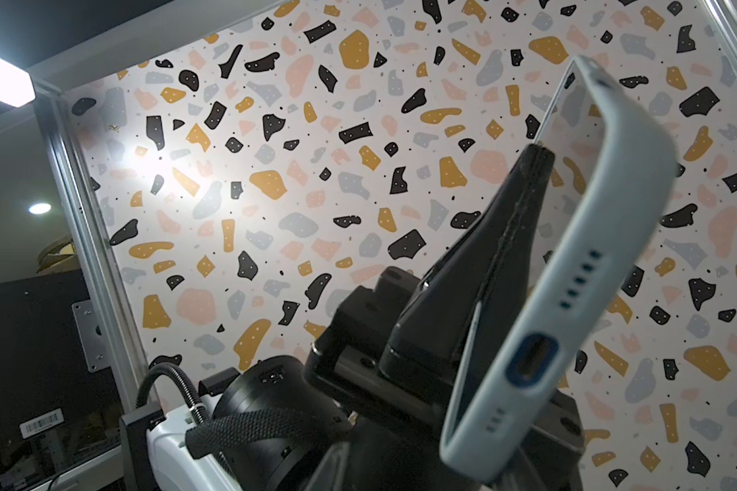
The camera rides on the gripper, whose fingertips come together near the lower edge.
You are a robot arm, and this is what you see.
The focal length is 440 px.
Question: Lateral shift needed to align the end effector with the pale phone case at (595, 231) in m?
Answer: Roughly 0.023 m to the right for the pale phone case at (595, 231).

